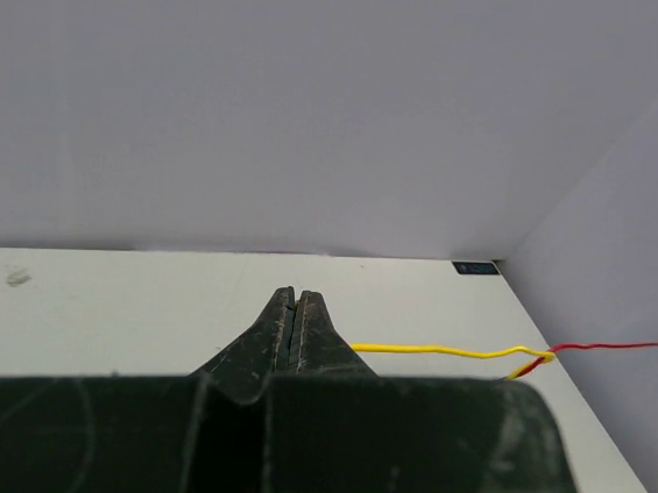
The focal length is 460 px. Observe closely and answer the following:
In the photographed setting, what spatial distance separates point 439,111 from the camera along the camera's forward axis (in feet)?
2.077

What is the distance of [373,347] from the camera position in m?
0.686

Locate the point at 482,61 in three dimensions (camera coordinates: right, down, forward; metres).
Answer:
(0.198, -0.239, 0.592)

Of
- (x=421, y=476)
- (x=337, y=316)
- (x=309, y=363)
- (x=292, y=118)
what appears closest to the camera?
(x=421, y=476)

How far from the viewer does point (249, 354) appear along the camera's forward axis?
0.301ft

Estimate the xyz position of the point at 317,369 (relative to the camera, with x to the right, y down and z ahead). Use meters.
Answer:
(-0.002, 0.023, 0.084)

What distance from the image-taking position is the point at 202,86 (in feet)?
1.682

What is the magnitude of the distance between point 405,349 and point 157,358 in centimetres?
36.1

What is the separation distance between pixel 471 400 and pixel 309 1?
51.9cm

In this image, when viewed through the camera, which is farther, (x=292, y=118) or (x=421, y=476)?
(x=292, y=118)

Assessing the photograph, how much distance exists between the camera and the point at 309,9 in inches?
19.06

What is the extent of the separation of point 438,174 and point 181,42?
1.402 ft

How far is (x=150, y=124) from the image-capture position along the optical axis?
53.0 centimetres

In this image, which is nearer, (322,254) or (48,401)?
(48,401)

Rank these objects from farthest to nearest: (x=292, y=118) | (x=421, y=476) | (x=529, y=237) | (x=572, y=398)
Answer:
(x=529, y=237), (x=572, y=398), (x=292, y=118), (x=421, y=476)

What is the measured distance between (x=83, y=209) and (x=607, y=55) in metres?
0.743

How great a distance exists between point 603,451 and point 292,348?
794 mm

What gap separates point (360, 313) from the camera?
0.724 m

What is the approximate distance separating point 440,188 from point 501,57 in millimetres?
221

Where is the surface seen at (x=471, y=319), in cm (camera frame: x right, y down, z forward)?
(24.9, 12.8, 80.5)

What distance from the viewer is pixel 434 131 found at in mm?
660

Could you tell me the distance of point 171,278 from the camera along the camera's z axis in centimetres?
64.4

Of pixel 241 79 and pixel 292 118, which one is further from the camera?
pixel 292 118
